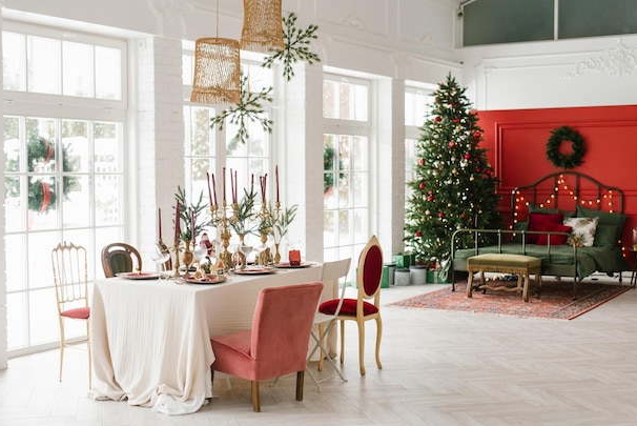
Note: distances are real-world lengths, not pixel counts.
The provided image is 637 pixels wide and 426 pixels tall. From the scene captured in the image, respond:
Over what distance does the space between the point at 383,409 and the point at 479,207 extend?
6697mm

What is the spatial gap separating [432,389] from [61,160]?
3.69 m

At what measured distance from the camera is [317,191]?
391 inches

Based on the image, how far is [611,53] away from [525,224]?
280cm

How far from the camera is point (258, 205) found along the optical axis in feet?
30.6

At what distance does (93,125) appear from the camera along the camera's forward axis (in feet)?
24.6

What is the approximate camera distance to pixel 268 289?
17.1 ft

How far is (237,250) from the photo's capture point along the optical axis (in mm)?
6447

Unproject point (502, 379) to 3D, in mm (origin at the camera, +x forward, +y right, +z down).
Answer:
(6179, 1352, 1218)

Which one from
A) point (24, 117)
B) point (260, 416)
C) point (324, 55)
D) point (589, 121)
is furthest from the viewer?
point (589, 121)

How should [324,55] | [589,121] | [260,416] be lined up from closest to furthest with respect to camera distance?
[260,416] → [324,55] → [589,121]

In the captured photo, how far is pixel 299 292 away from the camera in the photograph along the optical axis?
5.40 metres

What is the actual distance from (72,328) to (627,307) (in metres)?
5.94

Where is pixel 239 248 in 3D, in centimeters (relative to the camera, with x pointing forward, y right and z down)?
(640, -60, 27)

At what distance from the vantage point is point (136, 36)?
25.3 feet

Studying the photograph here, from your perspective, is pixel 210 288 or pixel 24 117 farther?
pixel 24 117

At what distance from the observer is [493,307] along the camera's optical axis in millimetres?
9314

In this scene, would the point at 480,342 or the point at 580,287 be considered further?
the point at 580,287

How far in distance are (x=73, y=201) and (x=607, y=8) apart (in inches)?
326

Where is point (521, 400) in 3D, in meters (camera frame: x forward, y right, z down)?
(5.62, 1.36, 1.25)

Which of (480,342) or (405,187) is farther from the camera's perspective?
(405,187)

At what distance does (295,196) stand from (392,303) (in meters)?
1.66

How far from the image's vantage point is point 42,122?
707 centimetres
